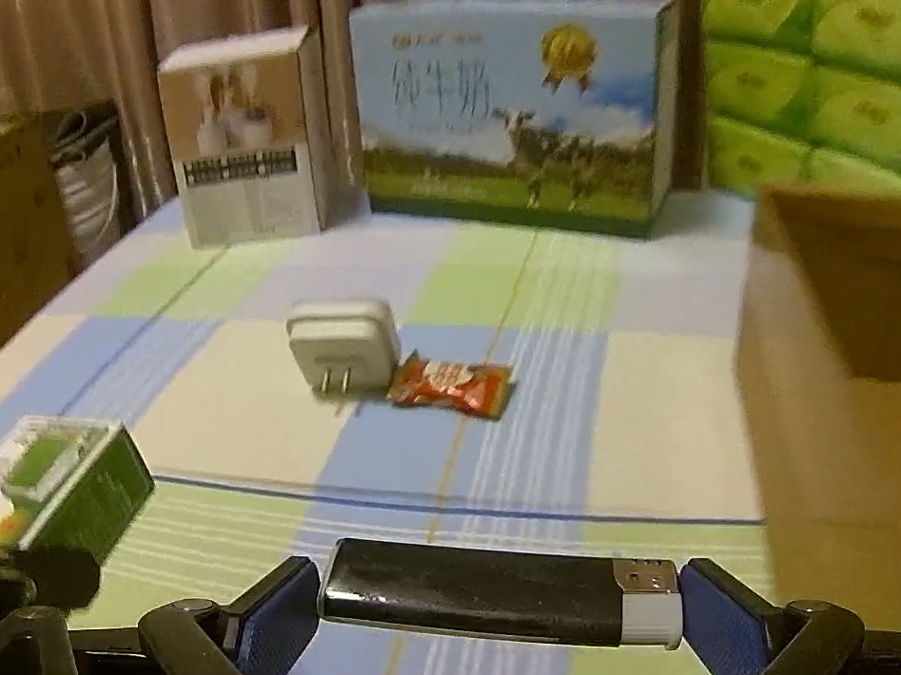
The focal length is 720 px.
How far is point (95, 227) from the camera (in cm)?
138.2
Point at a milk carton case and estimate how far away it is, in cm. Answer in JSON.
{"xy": [499, 107], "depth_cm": 56.6}
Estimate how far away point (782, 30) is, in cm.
53.3
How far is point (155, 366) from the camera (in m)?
0.479
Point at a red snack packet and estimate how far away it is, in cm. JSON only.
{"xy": [424, 382], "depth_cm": 42.5}
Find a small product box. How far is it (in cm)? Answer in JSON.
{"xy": [244, 104], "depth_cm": 55.4}
